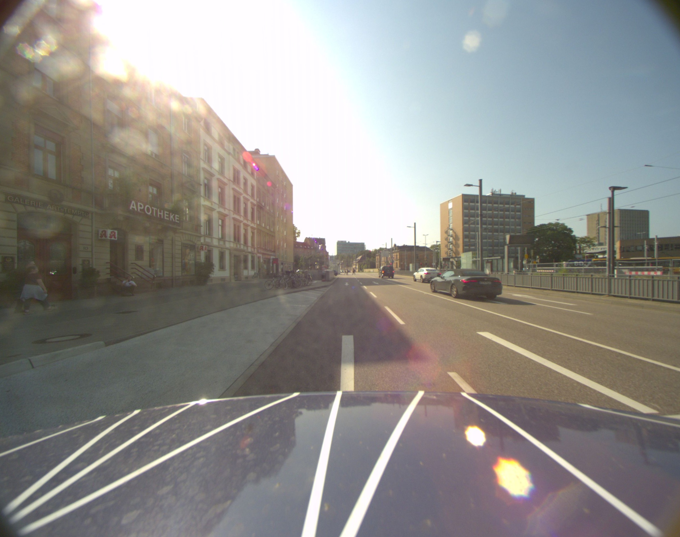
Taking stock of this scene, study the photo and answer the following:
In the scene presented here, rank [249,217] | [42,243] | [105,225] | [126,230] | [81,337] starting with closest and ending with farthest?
[81,337], [42,243], [105,225], [126,230], [249,217]

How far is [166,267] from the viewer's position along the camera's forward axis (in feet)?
58.3

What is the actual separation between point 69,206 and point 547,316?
66.0 ft

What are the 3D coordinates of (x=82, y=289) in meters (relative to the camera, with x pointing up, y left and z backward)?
(-1.06, 12.77, -12.00)

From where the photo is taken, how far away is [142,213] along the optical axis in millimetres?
15723

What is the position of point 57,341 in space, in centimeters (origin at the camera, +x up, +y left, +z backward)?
(-160, 617, -527)

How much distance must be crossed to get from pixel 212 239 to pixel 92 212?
37.7 feet

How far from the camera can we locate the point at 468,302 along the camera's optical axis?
10.7 m

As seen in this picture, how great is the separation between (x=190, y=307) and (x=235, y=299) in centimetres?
238

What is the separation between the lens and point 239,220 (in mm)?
29027

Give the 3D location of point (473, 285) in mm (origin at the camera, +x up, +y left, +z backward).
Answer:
(-693, -5386, -9750)

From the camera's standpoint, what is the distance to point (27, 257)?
1186cm

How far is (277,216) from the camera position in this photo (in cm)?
4628

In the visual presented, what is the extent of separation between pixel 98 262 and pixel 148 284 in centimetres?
257

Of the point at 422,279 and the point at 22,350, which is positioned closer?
the point at 22,350

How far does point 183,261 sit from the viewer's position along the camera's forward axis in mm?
20340

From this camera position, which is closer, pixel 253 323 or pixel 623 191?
pixel 253 323

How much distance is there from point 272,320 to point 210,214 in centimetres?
2039

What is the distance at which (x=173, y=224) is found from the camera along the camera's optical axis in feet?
56.2

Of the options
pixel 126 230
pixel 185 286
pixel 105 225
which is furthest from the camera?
pixel 185 286

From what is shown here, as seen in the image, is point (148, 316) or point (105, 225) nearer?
point (148, 316)

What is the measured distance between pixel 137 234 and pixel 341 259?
55.3 m

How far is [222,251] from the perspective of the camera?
2576cm
